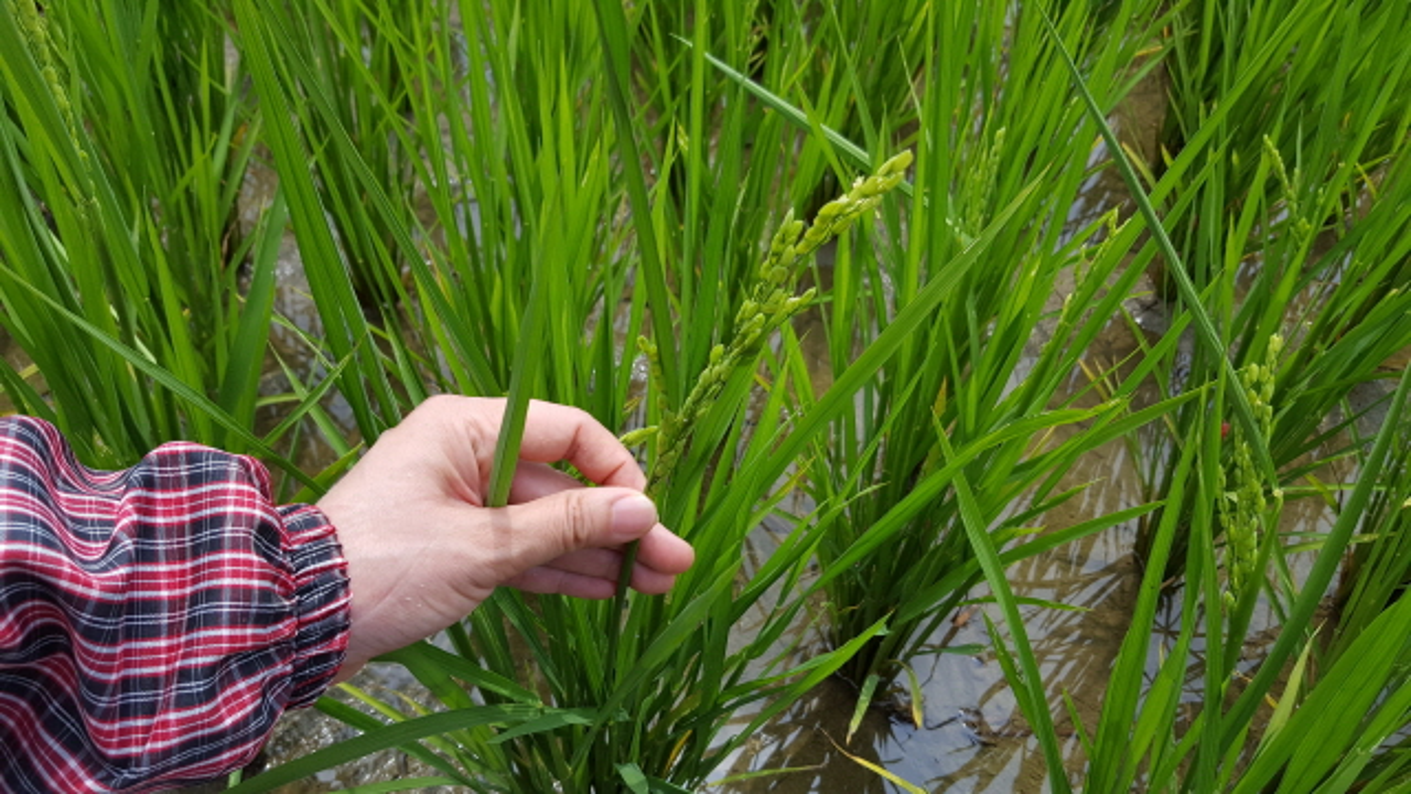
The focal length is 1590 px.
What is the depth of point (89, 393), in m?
0.71
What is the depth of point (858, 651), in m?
0.90
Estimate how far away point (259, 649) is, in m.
0.63
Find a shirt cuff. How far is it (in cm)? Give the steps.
Pixel: (316, 601)
Endpoints: (311, 506), (311, 704)
Size in the image = 704 - 506 = 198 px
Actual size: about 8.0 cm
Depth = focal length * actual size / size in the image = 1590 * 8.0 / 198 = 64.2 cm
